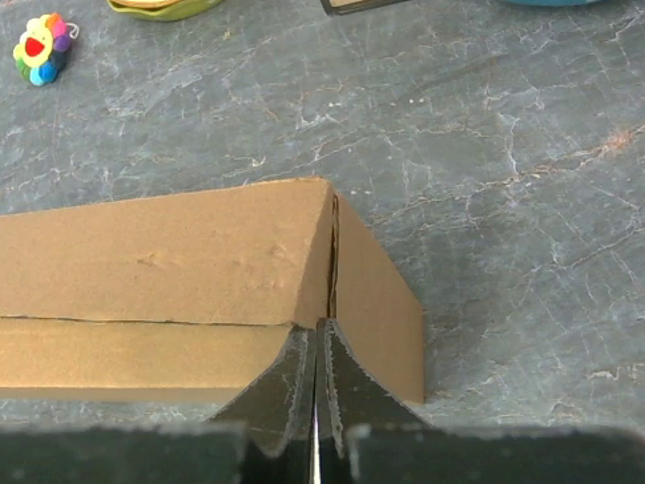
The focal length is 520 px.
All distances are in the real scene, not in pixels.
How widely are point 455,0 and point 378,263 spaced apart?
256 millimetres

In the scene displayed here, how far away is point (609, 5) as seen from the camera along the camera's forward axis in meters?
0.343

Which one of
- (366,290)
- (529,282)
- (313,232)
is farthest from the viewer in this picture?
(529,282)

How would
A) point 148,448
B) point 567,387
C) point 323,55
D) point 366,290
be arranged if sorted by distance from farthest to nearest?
point 323,55
point 567,387
point 366,290
point 148,448

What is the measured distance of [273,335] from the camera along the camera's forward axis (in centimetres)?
14.8

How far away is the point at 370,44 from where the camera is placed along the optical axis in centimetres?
39.7

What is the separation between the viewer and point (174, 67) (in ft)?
1.506

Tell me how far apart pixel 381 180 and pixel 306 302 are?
8.79 inches

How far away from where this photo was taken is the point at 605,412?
0.277 meters

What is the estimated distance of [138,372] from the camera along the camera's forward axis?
0.164 metres

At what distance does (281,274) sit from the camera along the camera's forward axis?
0.501 feet

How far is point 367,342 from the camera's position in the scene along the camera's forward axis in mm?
202

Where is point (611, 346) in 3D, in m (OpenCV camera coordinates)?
(0.161, 0.058, 0.285)

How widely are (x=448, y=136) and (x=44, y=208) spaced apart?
1.158 feet

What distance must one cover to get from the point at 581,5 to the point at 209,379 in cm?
34.7

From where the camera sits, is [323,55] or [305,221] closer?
[305,221]

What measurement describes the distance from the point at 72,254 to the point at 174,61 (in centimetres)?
32.1

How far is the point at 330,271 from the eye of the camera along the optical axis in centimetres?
16.7

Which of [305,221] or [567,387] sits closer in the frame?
[305,221]

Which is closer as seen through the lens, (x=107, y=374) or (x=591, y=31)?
(x=107, y=374)

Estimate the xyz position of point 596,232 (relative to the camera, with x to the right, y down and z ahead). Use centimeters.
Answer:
(16.2, -0.6, 30.5)

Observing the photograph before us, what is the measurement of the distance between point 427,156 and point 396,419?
295 mm

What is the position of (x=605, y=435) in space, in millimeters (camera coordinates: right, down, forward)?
(19, 13, 33)
